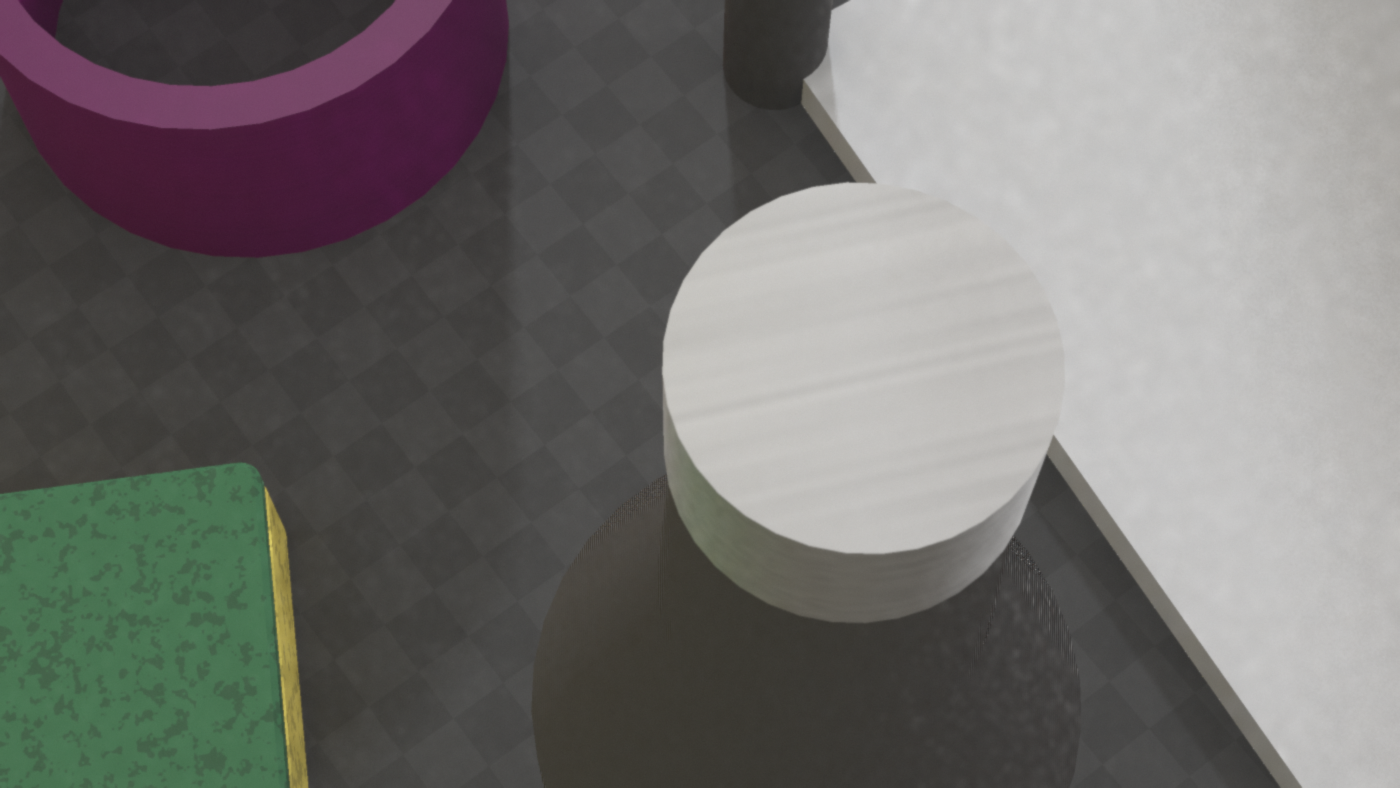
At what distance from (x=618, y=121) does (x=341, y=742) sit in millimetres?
124

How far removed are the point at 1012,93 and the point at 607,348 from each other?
86 millimetres

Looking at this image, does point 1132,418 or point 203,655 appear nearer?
point 203,655

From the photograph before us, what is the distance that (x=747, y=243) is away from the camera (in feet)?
0.620

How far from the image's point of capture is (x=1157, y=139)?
0.443 metres

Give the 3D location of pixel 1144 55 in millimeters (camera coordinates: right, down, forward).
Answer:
(80, -61, 450)

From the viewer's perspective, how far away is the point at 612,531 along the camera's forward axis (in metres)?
0.265

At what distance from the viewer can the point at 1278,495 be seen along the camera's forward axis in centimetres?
41.8

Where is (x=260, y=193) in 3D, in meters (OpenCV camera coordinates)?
(-0.074, -0.034, 0.421)

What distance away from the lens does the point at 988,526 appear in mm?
184

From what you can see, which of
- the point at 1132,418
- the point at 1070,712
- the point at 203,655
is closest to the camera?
the point at 1070,712

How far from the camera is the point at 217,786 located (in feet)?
1.235

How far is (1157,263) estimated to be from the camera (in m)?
0.434

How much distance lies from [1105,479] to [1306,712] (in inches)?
1.98

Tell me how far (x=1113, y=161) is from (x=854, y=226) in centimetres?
26.1

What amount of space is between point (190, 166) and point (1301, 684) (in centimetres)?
20.1

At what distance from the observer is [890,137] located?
1.453 feet

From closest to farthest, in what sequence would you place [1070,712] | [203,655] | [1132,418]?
[1070,712], [203,655], [1132,418]

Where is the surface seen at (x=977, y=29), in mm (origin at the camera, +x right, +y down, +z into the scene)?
(50, -66, 451)

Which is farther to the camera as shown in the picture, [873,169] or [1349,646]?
[873,169]

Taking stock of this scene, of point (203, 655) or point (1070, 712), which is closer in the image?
point (1070, 712)

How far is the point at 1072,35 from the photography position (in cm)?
45.1

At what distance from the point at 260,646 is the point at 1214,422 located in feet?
0.536
